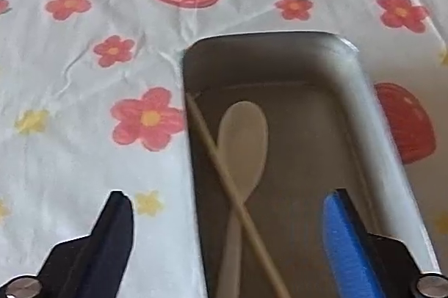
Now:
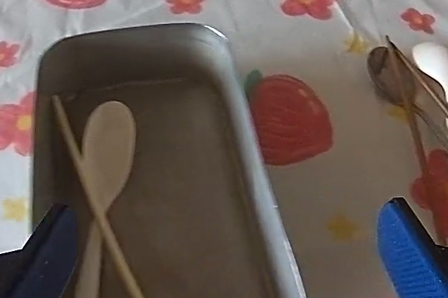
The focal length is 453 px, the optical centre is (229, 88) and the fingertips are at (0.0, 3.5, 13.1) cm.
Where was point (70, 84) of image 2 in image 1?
[199, 82]
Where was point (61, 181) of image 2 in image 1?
[197, 177]
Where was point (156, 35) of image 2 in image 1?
[287, 41]
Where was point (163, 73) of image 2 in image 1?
[284, 76]
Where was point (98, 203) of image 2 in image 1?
[239, 198]
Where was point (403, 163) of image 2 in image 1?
out of view
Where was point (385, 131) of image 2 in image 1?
out of view
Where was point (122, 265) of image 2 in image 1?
[263, 256]
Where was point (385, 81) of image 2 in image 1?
out of view
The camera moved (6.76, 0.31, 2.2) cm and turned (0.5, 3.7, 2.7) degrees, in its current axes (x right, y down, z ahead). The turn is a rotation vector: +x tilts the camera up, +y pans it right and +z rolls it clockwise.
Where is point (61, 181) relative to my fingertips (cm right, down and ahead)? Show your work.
Same point in image 1: (197, 177)
Lens distortion: too large to triangulate
Depth: about 26.1 cm
Right of the camera: about -10.4 cm
Down from the camera: about 5.8 cm
From the fingertips = (right, down, depth) - fingertips = (-10.4, 5.8, 26.1) - (0.0, 3.5, 13.1) = (-10.4, 2.3, 13.0) cm
If I closed now, would that point be between the fingertips? no
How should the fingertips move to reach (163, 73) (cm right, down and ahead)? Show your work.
Same point in image 1: (284, 76)
Lens distortion: small
Without the rotation = (284, 76) rotated by (-0.5, -3.7, -2.7) degrees = (254, 78)
Disparity in x = 254 - 163 = 91 px
Pixels from centre = 254 - 229 = 25 px
Depth = (focal length * move right - pixels from centre * move ahead) / disparity = (453 * 6.76 - 25 * 2.2) / 91 = (3062.28 - 55) / 91 = 3007.28 / 91 = 33.0 cm
Right of the camera = (x - centre x) * depth / focal length = (163 - 229) * 33.0 / 453 = -4.8 cm
Down from the camera = (y - centre y) * depth / focal length = (73 - 88) * 33.0 / 453 = -1.1 cm
From the fingertips = (right, down, depth) - fingertips = (-4.8, -1.1, 33.0) - (0.0, 3.5, 13.1) = (-4.8, -4.6, 19.9) cm
If I closed now, would that point be between the fingertips? no
